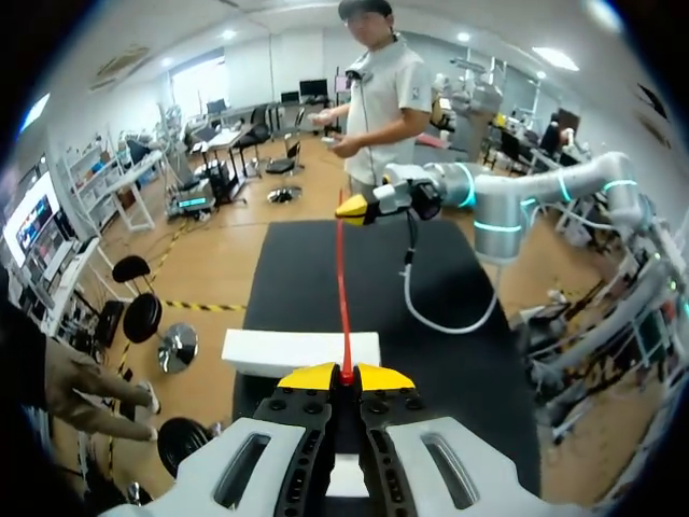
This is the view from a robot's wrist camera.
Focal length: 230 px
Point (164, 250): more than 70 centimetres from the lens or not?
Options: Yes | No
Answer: Yes
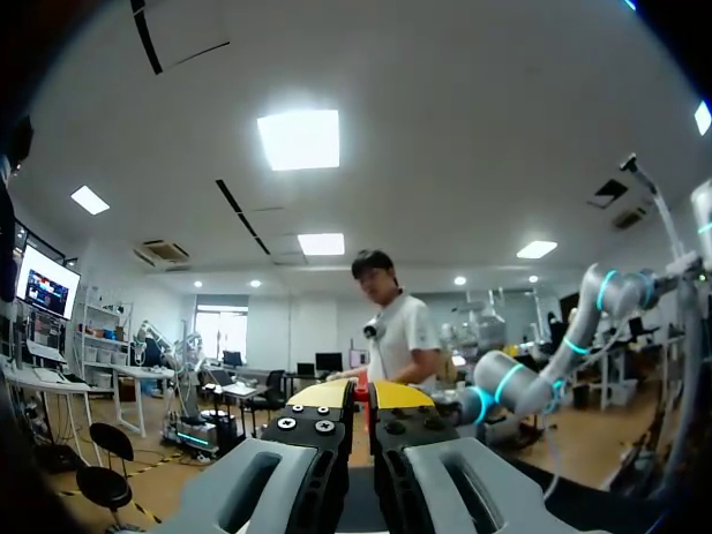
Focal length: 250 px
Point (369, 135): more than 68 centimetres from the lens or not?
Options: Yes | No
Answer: Yes
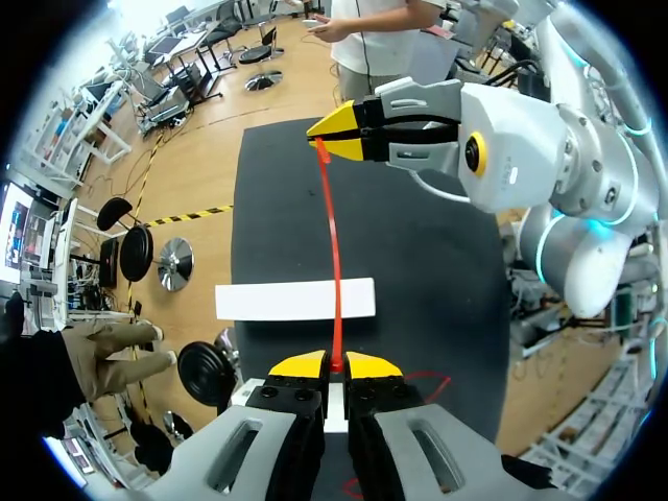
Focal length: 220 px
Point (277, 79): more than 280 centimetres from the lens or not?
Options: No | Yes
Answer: No
